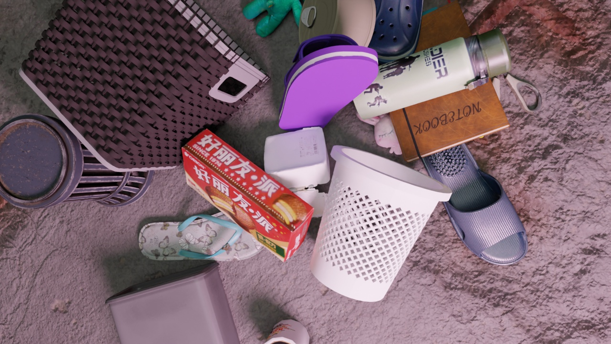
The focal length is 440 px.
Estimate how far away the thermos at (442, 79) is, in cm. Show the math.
Edge pixels: (353, 99), (509, 47)
Real size across the view ≈ 25.1 cm
Size in pixels = √((509 − 353)² + (99 − 47)²) = 164 px
Distance = focal length × real size / size in pixels = 440 × 25.1 / 164 = 67.3 cm
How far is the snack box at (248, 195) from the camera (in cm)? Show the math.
Edge pixels: (185, 145), (303, 240)
Real size across the view ≈ 25.6 cm
Size in pixels = √((303 − 185)² + (240 − 145)²) = 151 px
Distance = focal length × real size / size in pixels = 440 × 25.6 / 151 = 74.6 cm
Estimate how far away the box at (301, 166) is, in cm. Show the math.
Edge pixels: (313, 127), (313, 217)
Real size across the view ≈ 16.0 cm
Size in pixels = 217 − 127 = 90 px
Distance = focal length × real size / size in pixels = 440 × 16.0 / 90 = 78.2 cm
